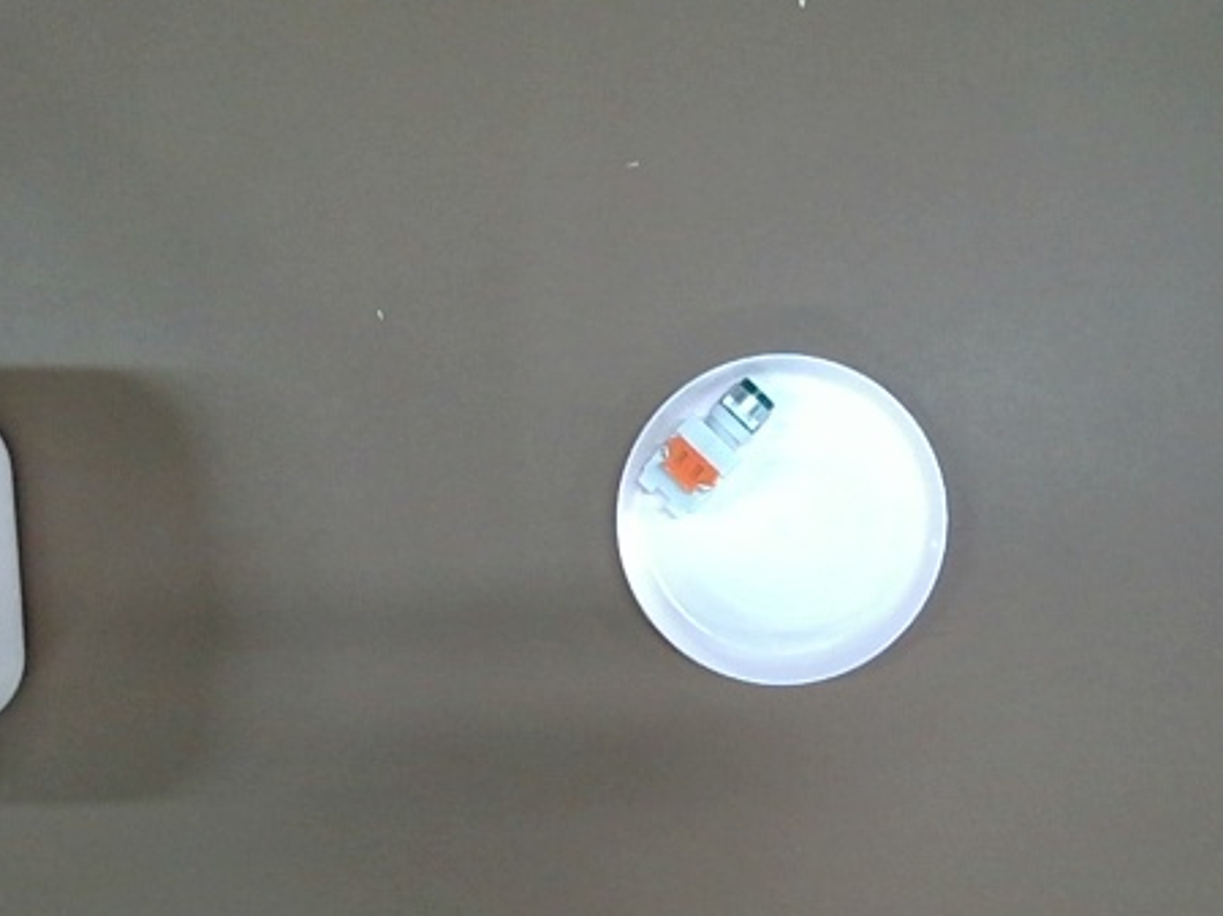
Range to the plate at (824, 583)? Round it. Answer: 61 centimeters.
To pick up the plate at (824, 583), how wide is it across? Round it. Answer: 19 centimeters.
